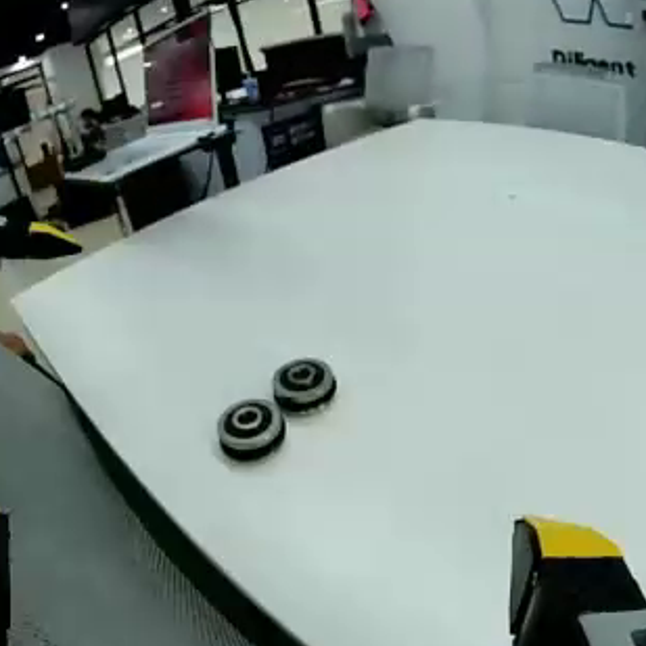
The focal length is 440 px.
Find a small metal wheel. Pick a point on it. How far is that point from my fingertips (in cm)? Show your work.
Where the fingertips would meet: at (275, 505), depth ≈ 12.5 cm
Small metal wheel: at (249, 423), depth ≈ 27.3 cm
Ahead = object depth - fingertip depth = 27.3 - 12.5 = 14.8 cm
Right of the fingertips ≈ -1.2 cm
Down from the fingertips ≈ 1.4 cm
Distance = √(ahead² + right² + down²) = √(14.8² + (-1.2)² + 1.4²) = 14.9 cm
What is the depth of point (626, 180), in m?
0.597
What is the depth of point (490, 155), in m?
0.764
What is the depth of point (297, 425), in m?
0.285
